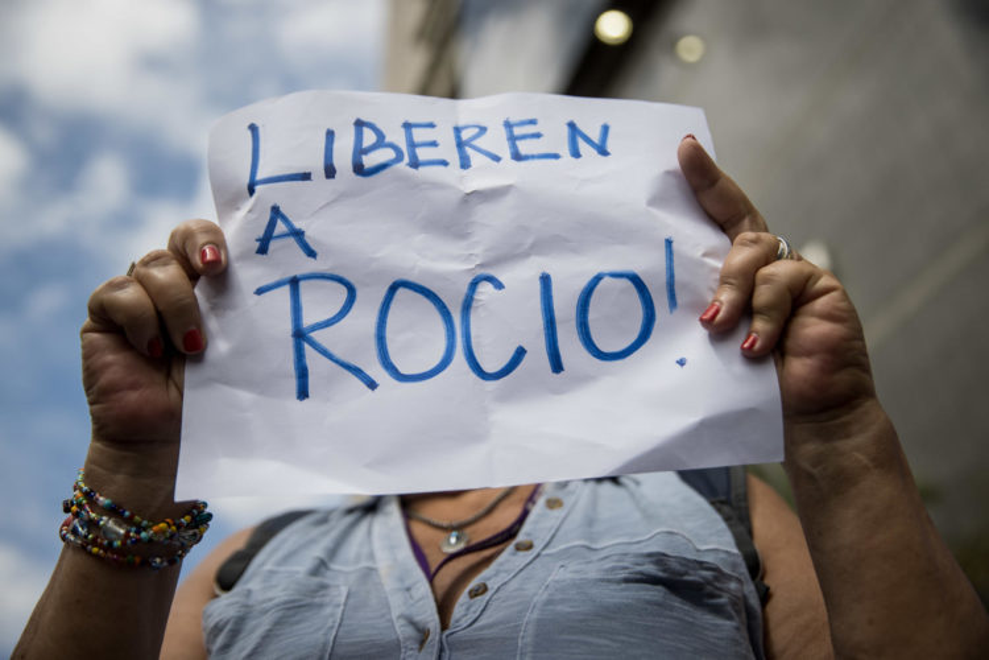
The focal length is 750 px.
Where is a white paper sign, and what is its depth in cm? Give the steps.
Location: (463, 302)
Opposite edges: (199, 297), (743, 329)
Apparent span = √((743 − 199)² + (329 − 297)²) = 545 px
Physical span ≈ 27.2 cm
Depth = focal length × physical span ÷ apparent span = 750 × 27.2 ÷ 545 = 37.4 cm
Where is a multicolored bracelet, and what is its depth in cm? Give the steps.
Location: (124, 533)
Opposite edges: (65, 520), (201, 539)
Apparent span = √((201 − 65)² + (539 − 520)²) = 137 px
Physical span ≈ 6.7 cm
Depth = focal length × physical span ÷ apparent span = 750 × 6.7 ÷ 137 = 36.7 cm
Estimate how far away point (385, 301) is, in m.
0.380
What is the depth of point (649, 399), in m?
0.362
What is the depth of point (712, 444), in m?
0.353
